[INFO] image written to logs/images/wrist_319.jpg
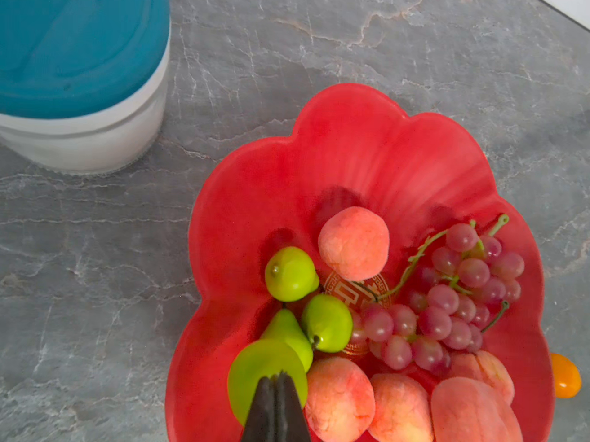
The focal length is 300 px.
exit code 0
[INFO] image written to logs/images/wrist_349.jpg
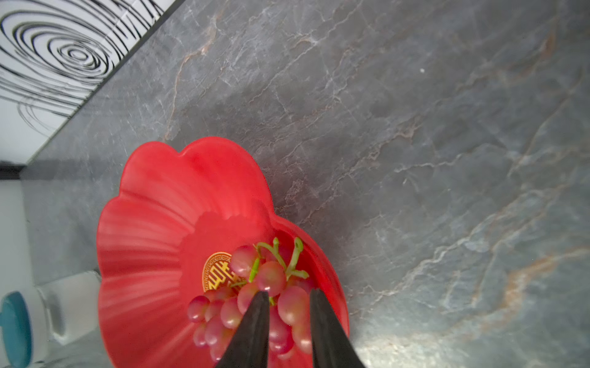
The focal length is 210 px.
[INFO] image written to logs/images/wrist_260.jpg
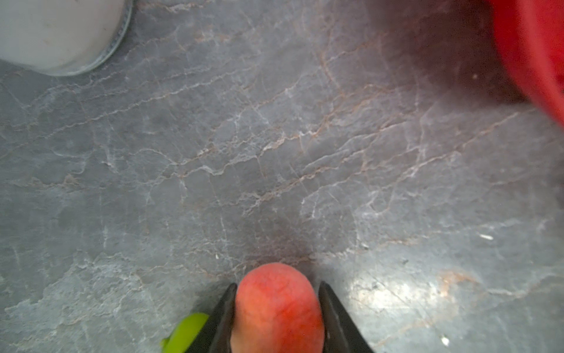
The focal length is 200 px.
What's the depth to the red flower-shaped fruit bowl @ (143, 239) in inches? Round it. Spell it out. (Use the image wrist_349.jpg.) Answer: Eight inches.
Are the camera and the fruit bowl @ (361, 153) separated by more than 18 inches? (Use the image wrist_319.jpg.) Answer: Nope.
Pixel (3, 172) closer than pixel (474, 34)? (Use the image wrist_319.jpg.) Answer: Yep.
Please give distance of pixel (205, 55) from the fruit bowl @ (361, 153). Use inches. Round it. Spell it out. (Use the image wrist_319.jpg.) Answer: Five inches.
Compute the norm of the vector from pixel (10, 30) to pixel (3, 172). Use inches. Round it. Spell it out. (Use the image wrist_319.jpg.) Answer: Four inches.
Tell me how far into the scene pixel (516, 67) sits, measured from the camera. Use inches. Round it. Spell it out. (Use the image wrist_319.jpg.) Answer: Fourteen inches.
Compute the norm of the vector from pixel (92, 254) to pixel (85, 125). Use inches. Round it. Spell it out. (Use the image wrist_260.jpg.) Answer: Three inches.
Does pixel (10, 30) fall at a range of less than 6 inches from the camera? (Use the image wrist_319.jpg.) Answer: Yep.
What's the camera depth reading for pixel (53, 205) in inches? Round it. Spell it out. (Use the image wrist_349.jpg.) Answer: Fifteen inches.
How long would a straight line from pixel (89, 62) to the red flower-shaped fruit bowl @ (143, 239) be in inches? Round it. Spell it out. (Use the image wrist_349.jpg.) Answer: Eleven inches.
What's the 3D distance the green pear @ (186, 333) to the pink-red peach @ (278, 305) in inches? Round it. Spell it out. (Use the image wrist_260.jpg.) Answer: Two inches.
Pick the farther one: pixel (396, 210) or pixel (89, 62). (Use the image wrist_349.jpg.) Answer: Pixel (89, 62).
